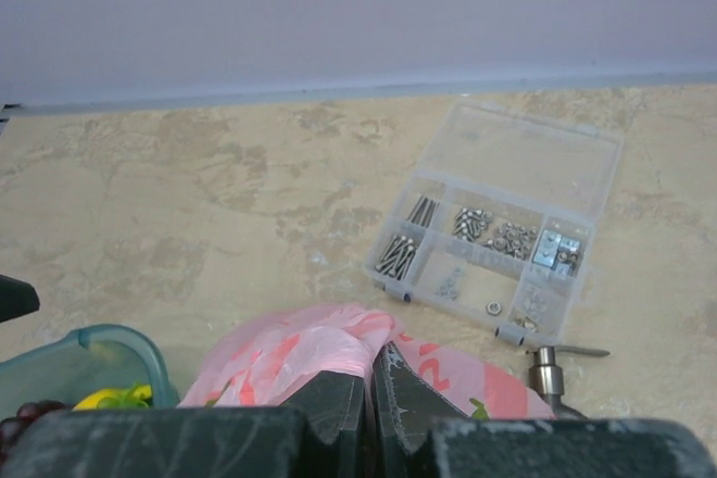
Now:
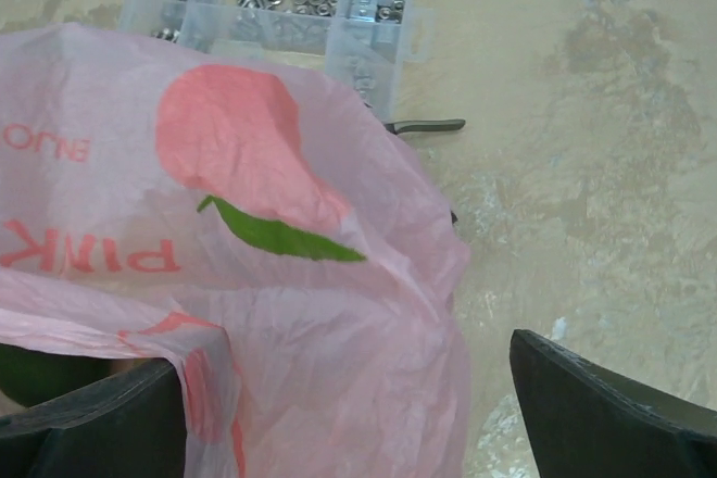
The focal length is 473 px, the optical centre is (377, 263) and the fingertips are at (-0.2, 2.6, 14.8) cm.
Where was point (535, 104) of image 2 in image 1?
[672, 354]
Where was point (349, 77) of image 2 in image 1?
[527, 300]
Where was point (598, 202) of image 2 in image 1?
out of view
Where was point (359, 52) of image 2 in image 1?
[536, 282]
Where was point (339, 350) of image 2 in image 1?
out of view
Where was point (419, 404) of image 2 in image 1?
out of view
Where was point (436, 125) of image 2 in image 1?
[586, 351]
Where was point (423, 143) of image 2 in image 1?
[575, 362]
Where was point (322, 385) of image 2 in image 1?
out of view
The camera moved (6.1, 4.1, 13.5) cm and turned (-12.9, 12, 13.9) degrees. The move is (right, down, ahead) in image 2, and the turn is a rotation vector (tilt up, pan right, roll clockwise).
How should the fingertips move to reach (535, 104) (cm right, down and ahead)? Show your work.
Same point in image 1: (672, 354)
Lens distortion: small
With the camera's turn undone = (672, 354) rotated by (12.9, -12, -13.9) degrees = (548, 189)
Parallax in y = 189 - 104 = 85 px
Pixels from centre = 189 - 263 = -74 px
Depth = (focal length * move down - pixels from centre * move ahead) / parallax = (473 * 4.1 - (-74) * 13.5) / 85 = (1939.3 - (-999)) / 85 = 2938.3 / 85 = 34.6 cm
Right of the camera = (x - centre x) * depth / focal length = (535 - 377) * 34.6 / 473 = 11.6 cm
Down from the camera = (y - centre y) * depth / focal length = (104 - 263) * 34.6 / 473 = -11.6 cm
Offset = (right, down, depth) - fingertips = (11.6, -11.6, 34.6) - (-0.2, 2.6, 14.8) = (11.8, -14.2, 19.8) cm
If I closed now, would that point be between the fingertips? no
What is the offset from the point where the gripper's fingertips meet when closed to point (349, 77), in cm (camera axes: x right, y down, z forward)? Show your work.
Same point in image 1: (527, 300)
Lens distortion: small
With the camera's turn undone = (527, 300) rotated by (12.9, -12, -13.9) degrees = (417, 170)
Parallax in y = 170 - 77 = 93 px
Pixels from centre = 170 - 263 = -93 px
Depth = (focal length * move down - pixels from centre * move ahead) / parallax = (473 * 4.1 - (-93) * 13.5) / 93 = (1939.3 - (-1255.5)) / 93 = 3194.8 / 93 = 34.4 cm
Right of the camera = (x - centre x) * depth / focal length = (349 - 377) * 34.4 / 473 = -2.0 cm
Down from the camera = (y - centre y) * depth / focal length = (77 - 263) * 34.4 / 473 = -13.5 cm
Offset = (right, down, depth) - fingertips = (-2.0, -13.5, 34.4) - (-0.2, 2.6, 14.8) = (-1.8, -16.1, 19.6) cm
If I closed now, would that point be between the fingertips? no
